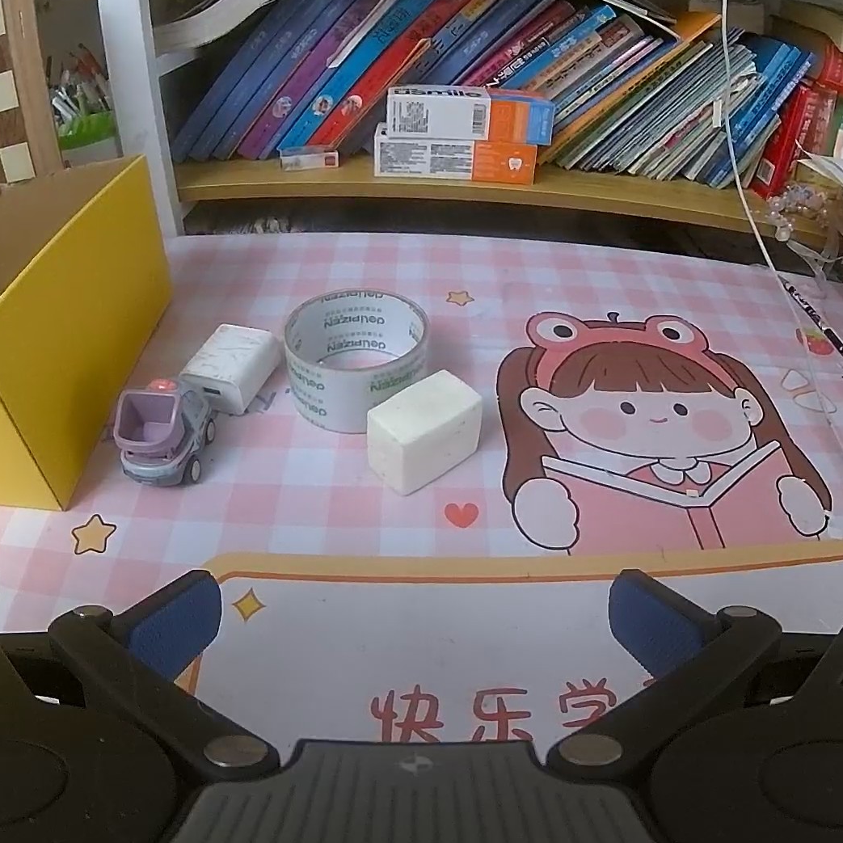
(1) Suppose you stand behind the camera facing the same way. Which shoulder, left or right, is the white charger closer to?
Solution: left
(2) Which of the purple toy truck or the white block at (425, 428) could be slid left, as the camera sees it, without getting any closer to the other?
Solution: the purple toy truck
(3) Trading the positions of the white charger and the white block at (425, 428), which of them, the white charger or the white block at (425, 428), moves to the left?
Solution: the white block
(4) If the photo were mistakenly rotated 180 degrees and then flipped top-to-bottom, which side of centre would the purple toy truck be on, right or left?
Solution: right
